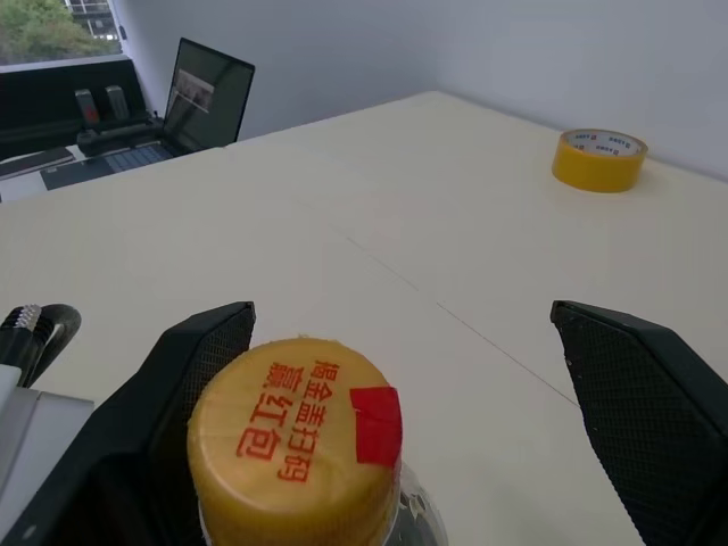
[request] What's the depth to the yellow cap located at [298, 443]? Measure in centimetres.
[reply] 6.2 centimeters
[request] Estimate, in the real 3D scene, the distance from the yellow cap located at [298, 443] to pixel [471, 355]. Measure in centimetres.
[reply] 23.5 centimeters
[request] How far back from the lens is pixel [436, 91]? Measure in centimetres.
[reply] 75.4 centimeters
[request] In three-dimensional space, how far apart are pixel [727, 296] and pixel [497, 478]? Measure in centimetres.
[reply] 24.9 centimeters
